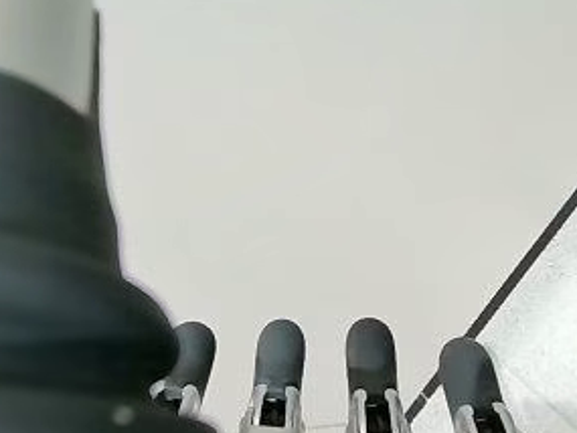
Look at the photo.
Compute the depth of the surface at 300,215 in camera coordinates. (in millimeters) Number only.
394
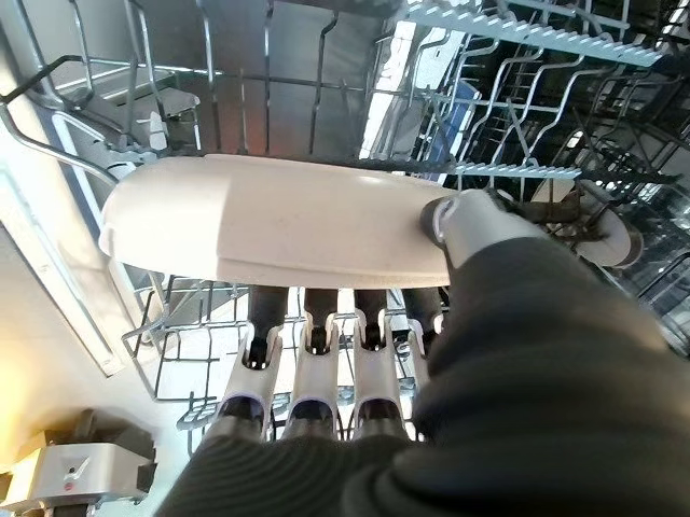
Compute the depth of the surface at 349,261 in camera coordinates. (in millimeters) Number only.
100
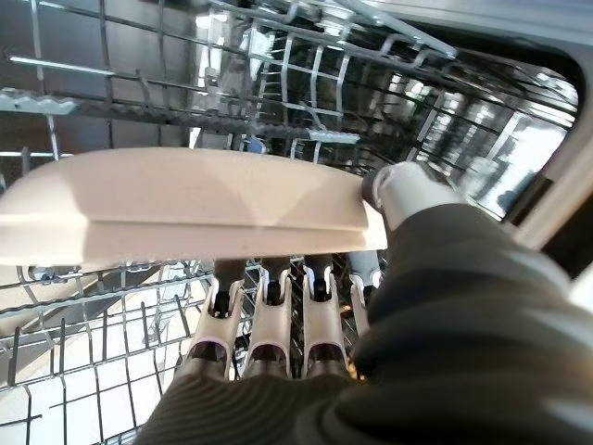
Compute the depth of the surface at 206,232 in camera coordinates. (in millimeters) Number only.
104
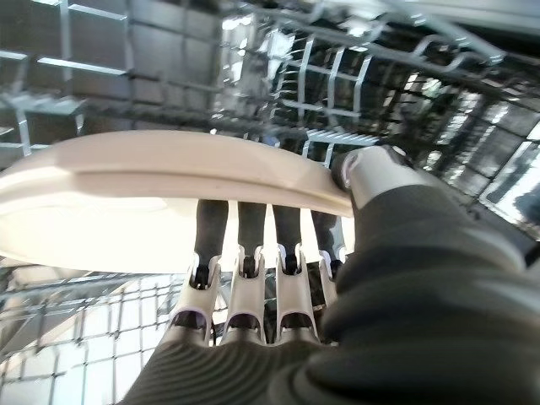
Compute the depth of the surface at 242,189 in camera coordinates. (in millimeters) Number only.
99
